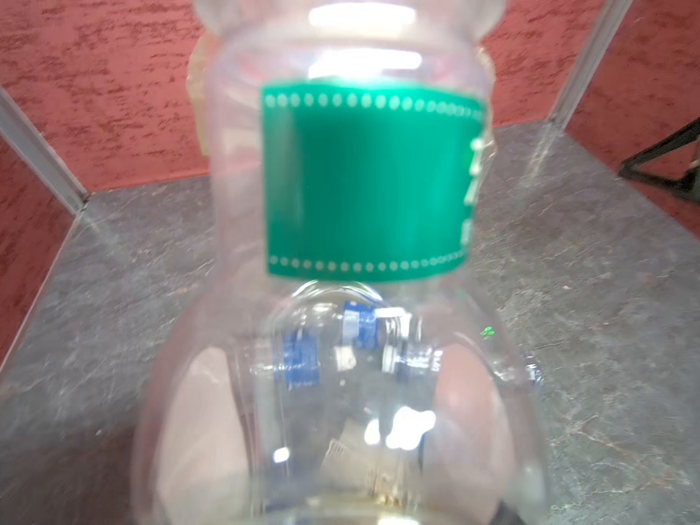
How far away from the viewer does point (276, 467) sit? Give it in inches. 4.8 in.
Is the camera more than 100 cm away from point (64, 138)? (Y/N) N.
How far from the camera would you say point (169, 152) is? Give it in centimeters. 63.5 cm.
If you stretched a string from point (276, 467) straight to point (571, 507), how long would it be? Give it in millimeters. 356 mm.
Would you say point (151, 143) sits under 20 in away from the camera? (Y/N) N.
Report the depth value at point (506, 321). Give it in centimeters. 43.8 cm.
